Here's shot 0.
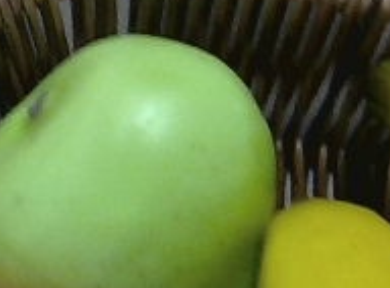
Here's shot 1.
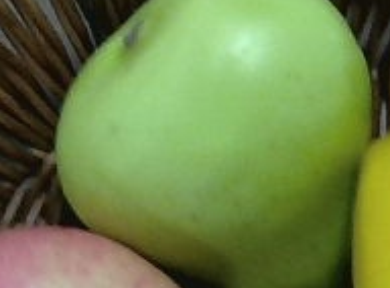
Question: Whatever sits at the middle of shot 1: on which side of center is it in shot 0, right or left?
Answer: left

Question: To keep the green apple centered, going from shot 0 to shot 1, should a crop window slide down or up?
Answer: up

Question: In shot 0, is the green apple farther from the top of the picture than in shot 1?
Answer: yes

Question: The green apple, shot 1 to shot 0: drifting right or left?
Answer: left

